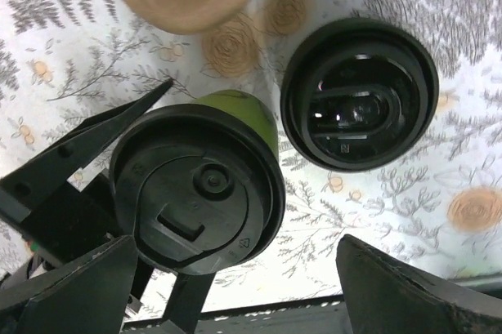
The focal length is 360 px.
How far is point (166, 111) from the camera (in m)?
0.169
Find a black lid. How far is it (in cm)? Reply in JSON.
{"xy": [360, 85], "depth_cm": 19.0}
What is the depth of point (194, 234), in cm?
18.2
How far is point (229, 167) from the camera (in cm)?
16.2
